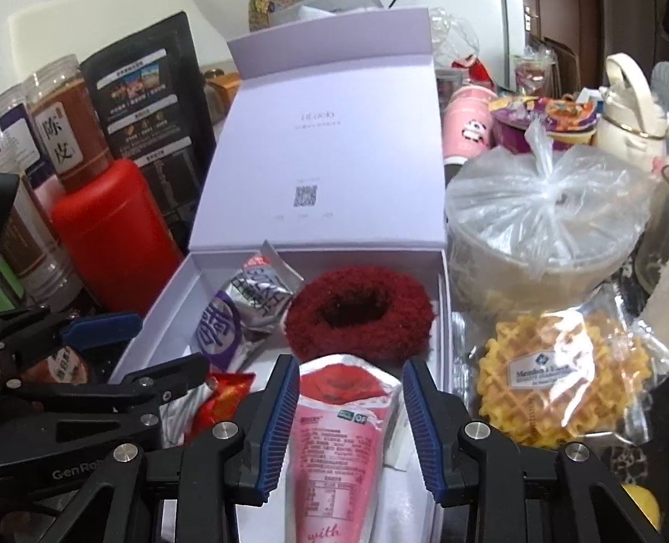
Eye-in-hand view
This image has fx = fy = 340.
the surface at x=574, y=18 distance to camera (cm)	202
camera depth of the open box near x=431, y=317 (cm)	21
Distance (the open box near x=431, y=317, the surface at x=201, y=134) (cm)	28
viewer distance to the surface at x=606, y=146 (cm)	25
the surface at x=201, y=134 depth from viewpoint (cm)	32
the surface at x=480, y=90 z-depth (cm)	40
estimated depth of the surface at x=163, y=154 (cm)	31
